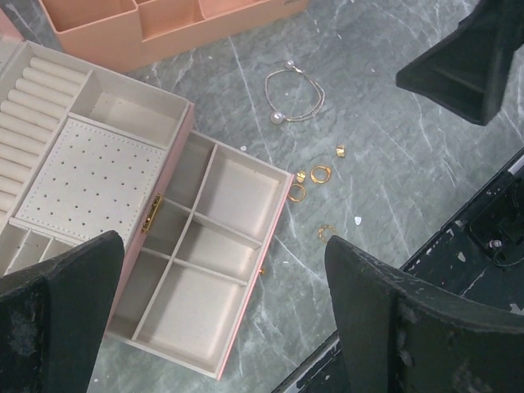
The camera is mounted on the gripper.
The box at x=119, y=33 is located 31.4 centimetres from the end effector's fingertips.
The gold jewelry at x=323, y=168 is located 30.2 centimetres from the end effector's fingertips.
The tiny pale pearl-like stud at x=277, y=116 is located 30.7 centimetres from the end effector's fingertips.
